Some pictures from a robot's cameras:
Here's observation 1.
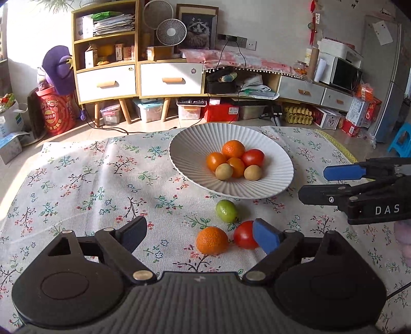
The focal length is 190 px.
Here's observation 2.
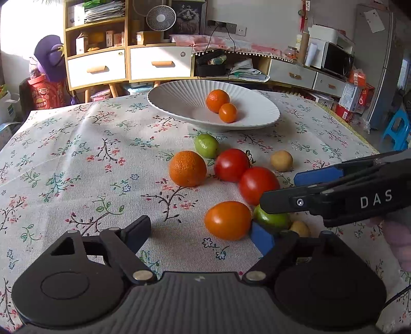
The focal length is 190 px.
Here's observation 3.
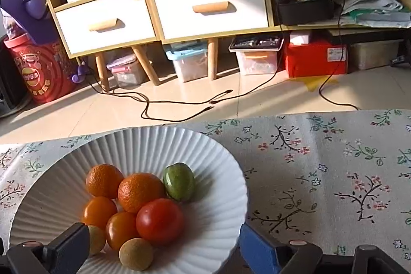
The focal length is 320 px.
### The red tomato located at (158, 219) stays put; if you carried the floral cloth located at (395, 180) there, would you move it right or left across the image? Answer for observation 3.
left

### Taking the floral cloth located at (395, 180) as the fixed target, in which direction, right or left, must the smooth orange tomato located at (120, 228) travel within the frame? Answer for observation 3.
right

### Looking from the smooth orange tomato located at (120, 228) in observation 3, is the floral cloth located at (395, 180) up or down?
up

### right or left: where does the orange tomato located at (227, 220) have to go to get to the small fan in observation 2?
left

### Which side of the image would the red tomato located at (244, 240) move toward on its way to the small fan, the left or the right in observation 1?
left

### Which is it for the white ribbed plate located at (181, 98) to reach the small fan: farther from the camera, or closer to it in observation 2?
farther

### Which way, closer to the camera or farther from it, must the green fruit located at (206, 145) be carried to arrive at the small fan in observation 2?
farther

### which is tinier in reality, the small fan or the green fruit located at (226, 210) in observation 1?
the green fruit

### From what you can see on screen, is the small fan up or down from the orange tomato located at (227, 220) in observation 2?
up

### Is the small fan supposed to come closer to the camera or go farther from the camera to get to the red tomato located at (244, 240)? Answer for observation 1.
closer

